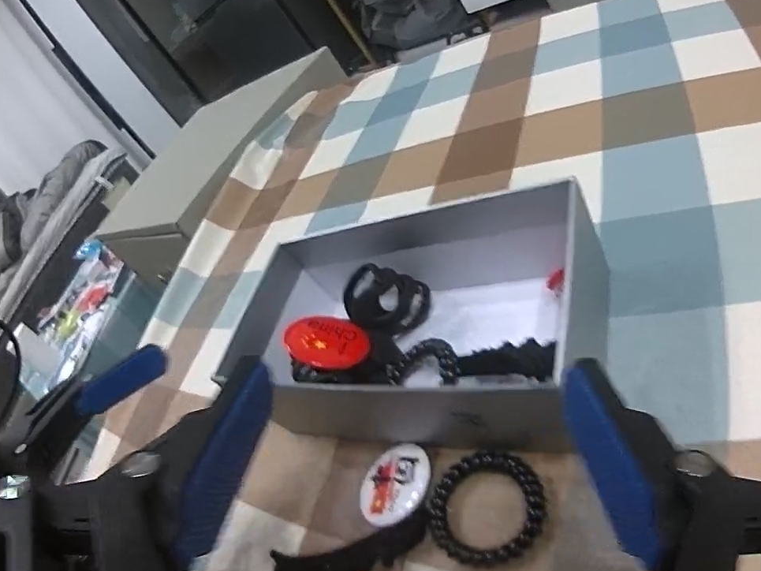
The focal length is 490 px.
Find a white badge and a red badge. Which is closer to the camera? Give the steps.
White badge: pixel (396, 480), depth ≈ 20.0 cm
Red badge: pixel (326, 340), depth ≈ 23.2 cm
Comparison: 20.0 < 23.2
Closer: white badge
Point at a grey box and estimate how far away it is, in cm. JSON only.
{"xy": [423, 417], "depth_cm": 18.2}
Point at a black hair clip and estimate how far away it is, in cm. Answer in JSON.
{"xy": [345, 559], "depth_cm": 18.0}
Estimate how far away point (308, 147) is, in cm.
55.1
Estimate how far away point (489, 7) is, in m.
1.624
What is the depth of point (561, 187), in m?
0.200
